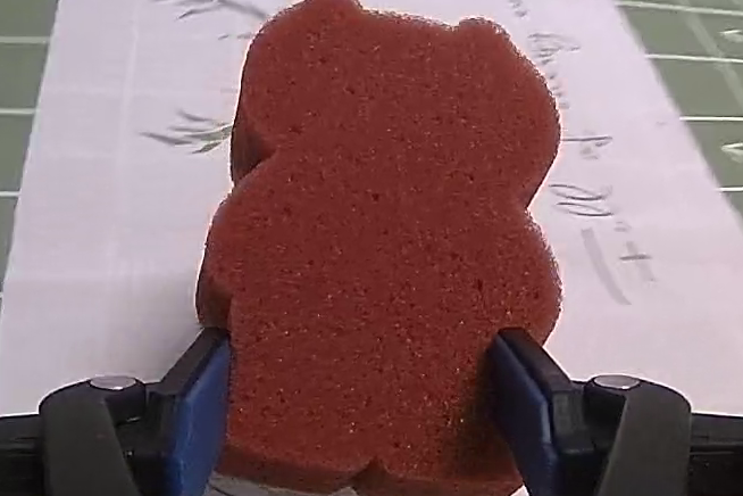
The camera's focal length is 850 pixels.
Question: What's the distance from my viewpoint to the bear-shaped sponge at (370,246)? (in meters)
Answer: 0.158

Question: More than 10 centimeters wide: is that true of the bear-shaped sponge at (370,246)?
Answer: No.

